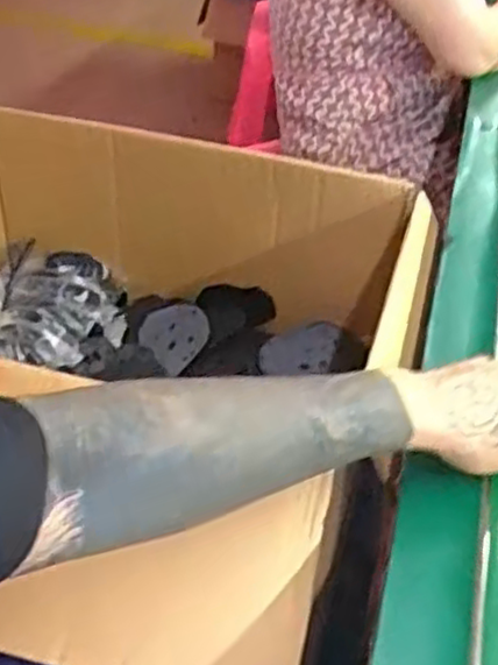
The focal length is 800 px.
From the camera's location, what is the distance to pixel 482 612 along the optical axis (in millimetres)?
467

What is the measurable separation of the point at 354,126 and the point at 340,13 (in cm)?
18.2

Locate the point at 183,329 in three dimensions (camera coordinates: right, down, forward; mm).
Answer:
(-80, -5, 985)

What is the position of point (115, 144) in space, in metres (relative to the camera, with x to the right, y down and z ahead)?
(-0.159, -0.224, 0.944)

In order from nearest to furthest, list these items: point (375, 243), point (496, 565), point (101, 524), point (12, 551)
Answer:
point (12, 551) < point (101, 524) < point (496, 565) < point (375, 243)

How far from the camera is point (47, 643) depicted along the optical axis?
0.525 meters

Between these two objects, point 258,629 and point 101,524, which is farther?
point 258,629

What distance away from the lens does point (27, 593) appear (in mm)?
533

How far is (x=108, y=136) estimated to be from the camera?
94.1cm

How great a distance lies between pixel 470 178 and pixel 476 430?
0.434 m

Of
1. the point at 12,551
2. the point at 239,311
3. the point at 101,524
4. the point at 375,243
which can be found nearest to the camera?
the point at 12,551

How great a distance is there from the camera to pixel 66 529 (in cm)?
38.7

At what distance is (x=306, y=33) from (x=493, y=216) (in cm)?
50.7

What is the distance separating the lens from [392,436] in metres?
0.472

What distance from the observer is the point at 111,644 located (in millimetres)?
520

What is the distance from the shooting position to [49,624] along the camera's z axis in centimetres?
52.7

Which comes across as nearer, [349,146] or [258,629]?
[258,629]

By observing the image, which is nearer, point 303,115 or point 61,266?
point 61,266

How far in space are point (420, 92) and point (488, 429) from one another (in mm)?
843

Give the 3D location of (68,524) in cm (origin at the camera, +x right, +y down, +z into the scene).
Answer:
(-8.5, 8.9, 38.8)

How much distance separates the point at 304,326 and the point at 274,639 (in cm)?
51.9

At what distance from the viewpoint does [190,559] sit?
0.528 m

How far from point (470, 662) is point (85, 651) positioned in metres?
0.235
